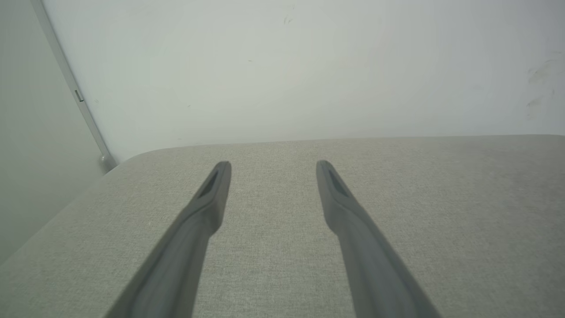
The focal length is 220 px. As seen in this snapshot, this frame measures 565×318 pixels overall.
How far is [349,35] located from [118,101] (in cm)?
72.7

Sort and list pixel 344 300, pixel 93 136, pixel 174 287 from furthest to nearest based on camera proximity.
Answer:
pixel 93 136, pixel 344 300, pixel 174 287

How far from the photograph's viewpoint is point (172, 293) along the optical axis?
0.194ft

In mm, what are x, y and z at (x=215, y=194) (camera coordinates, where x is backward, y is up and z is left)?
(-86, -17, 27)

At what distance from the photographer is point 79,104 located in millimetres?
662

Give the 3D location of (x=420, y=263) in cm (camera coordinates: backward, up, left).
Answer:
(-21.4, -11.2, -13.9)

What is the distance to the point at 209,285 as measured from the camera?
8.26 inches

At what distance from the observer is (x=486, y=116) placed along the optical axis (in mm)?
644

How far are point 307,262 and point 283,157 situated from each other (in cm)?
22.2

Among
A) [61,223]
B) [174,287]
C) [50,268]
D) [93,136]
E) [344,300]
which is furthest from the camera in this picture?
[93,136]

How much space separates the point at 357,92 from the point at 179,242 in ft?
2.107

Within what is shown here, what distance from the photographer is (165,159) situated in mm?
462

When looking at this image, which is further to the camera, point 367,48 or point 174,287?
point 367,48

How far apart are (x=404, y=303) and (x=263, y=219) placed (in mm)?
238

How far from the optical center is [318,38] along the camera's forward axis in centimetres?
56.4

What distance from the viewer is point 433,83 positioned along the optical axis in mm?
605

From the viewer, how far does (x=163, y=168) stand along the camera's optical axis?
0.417 metres

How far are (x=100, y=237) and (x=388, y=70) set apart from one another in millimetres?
705

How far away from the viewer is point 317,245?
24.0 centimetres

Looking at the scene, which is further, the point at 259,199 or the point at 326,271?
the point at 259,199

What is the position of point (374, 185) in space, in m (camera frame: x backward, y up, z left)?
(-0.320, -0.049, -0.135)

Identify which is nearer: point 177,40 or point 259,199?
point 259,199

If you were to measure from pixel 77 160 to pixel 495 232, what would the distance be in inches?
39.01
